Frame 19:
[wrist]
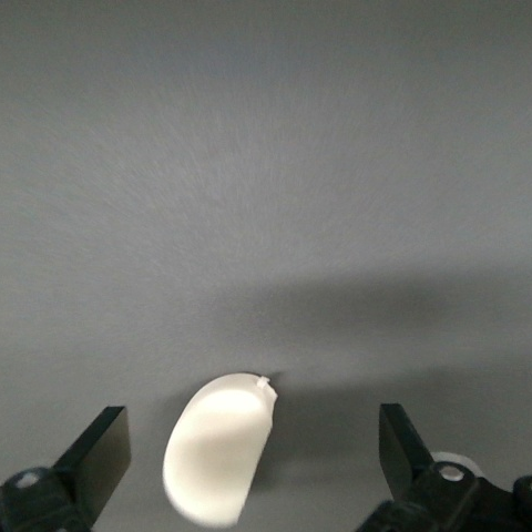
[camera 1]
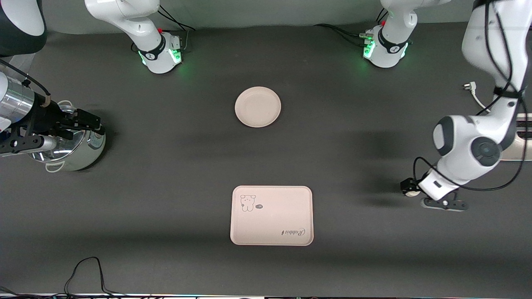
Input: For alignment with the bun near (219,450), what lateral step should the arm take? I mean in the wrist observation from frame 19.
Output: 18 mm to the left.
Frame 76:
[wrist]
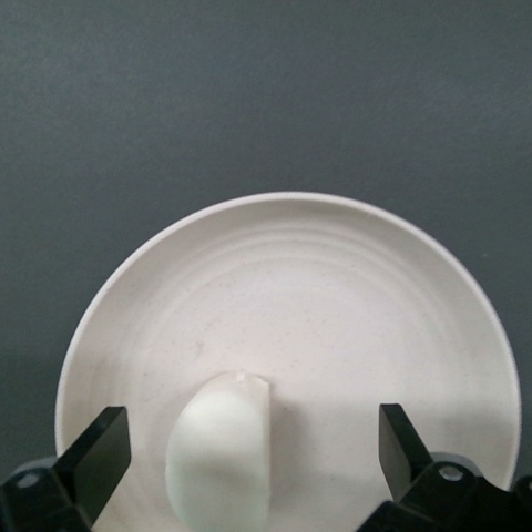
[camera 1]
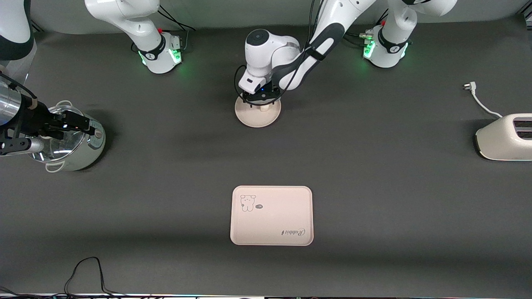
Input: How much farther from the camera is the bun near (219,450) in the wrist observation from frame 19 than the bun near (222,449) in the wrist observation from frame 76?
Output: 27 mm.
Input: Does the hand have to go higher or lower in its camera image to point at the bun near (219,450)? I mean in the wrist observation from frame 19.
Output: Down.
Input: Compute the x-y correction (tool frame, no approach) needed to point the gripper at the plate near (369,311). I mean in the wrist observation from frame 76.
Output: 50 mm to the right, then 41 mm up.
